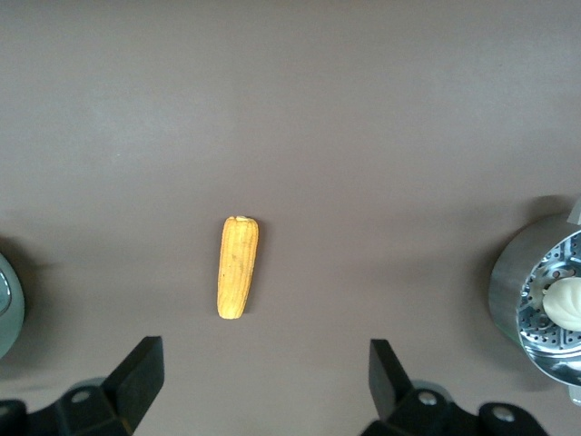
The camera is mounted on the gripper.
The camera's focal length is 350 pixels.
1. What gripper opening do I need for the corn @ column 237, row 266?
It measures about 0.049 m.
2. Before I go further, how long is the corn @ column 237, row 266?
About 0.154 m.
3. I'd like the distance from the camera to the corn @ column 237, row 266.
Roughly 0.499 m.
